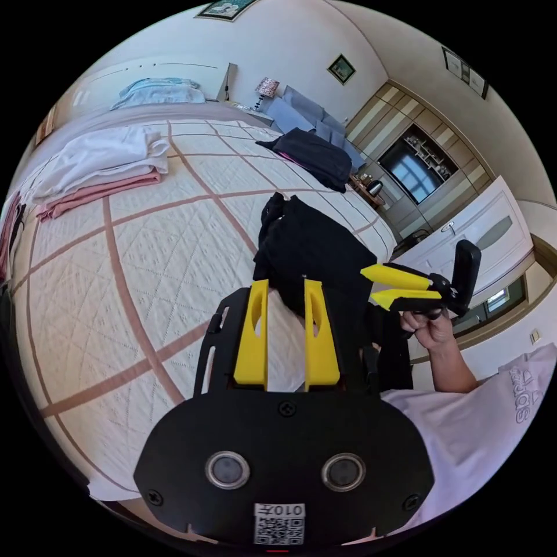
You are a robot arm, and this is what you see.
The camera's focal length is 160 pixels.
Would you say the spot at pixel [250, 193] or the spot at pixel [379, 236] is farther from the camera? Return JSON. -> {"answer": "spot at pixel [379, 236]"}
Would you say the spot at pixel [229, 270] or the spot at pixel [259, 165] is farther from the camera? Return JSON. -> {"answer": "spot at pixel [259, 165]"}
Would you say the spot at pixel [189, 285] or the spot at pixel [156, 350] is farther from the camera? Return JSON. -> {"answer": "spot at pixel [189, 285]"}
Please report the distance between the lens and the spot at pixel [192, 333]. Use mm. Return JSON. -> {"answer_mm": 142}
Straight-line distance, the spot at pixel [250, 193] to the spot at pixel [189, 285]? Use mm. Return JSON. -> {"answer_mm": 228}
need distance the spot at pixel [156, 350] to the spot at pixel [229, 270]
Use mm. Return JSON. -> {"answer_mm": 121}
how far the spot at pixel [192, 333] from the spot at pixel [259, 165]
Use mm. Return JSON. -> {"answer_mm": 446}
